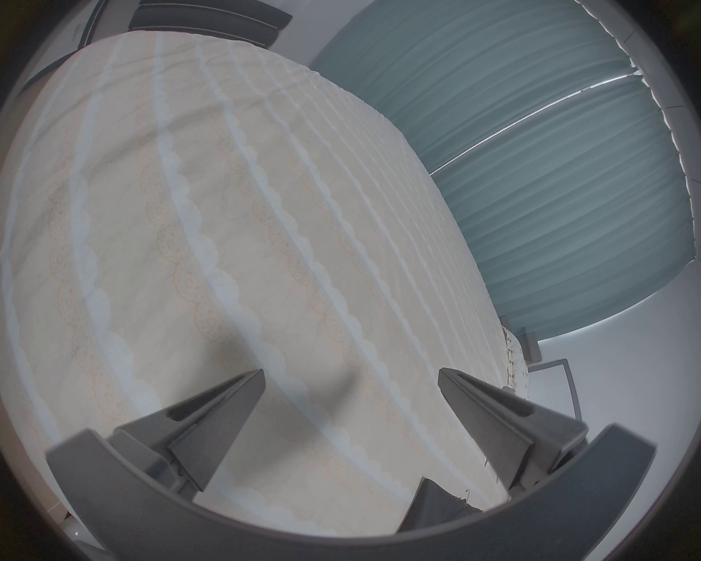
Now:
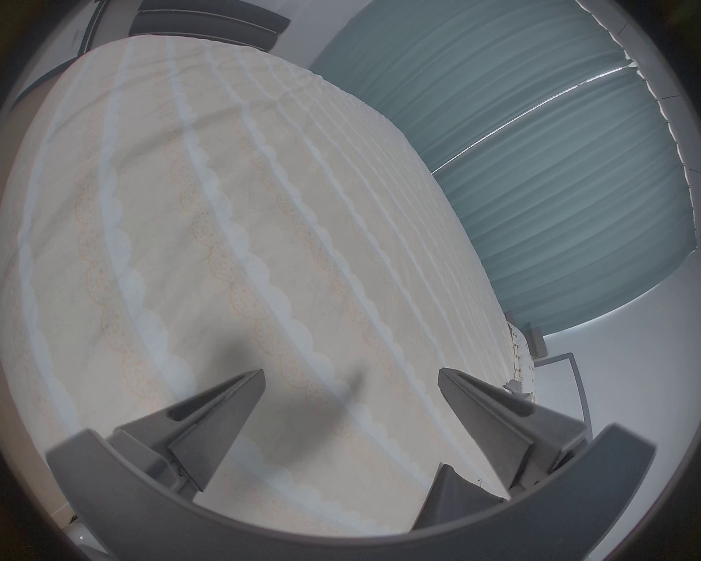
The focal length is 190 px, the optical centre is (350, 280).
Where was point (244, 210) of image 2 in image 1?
[214, 220]
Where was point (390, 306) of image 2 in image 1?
[376, 321]
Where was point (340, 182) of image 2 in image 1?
[327, 185]
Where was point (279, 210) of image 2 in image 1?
[254, 219]
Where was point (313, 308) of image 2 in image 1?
[286, 328]
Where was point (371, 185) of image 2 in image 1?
[363, 188]
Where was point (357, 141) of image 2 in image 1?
[351, 140]
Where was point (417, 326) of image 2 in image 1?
[405, 341]
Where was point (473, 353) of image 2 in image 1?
[465, 363]
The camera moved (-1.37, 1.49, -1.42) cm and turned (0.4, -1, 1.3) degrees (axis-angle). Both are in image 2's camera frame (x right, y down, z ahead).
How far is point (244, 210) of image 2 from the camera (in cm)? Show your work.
In image 1: (214, 220)
Lens distortion: too large to triangulate
Depth: about 13.3 cm
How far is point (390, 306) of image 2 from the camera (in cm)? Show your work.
In image 1: (376, 321)
Lens distortion: small
With the camera's turn undone = (376, 321) rotated by (-0.4, 1, -1.3) degrees = (380, 322)
Parallax in y = 322 - 306 = 16 px
Pixels from centre = 322 - 280 = 42 px
Depth = (focal length * move down - pixels from centre * move ahead) / parallax = (190 * 1.49 - 42 * (-1.42)) / 16 = (283.1 - (-59.64)) / 16 = 342.74 / 16 = 21.4 cm
